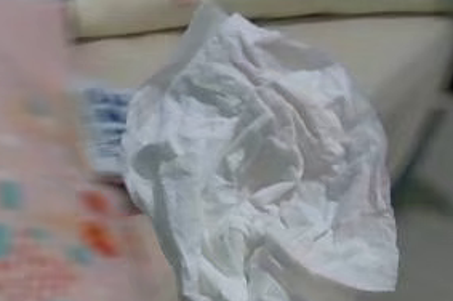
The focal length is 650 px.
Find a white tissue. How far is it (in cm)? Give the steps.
Location: (258, 173)
Edges: (125, 171), (390, 208)
Size in pixels = sqrt((390 - 125)^2 + (208 - 171)^2) = 268 px
Physical size ≈ 4.9 cm
Depth = focal length * physical size / size in pixels = 650 * 4.9 / 268 = 11.9 cm
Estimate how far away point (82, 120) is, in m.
0.637
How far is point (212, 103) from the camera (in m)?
0.124
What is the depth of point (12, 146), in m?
0.518
